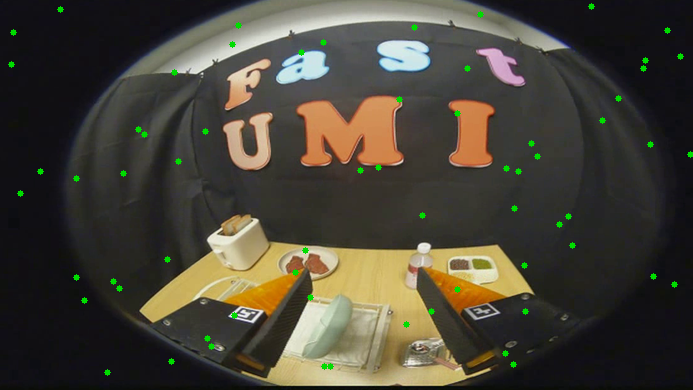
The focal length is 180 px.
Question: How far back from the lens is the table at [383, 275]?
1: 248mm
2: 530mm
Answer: 2

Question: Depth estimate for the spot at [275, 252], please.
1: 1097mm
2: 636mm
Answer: 2

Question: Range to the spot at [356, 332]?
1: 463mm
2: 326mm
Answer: 2

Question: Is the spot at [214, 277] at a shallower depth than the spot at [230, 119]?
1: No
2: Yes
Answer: 2

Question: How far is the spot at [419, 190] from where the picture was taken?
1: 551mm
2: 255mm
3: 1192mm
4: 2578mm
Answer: 1

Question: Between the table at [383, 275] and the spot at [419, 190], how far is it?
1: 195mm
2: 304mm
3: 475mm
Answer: 2

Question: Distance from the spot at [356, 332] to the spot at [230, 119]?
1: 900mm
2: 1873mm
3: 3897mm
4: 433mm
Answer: 1

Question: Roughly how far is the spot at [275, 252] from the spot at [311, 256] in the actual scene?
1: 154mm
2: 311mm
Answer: 1

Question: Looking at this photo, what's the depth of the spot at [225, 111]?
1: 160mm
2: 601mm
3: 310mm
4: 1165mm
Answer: 2

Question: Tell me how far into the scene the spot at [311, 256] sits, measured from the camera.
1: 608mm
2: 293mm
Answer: 1

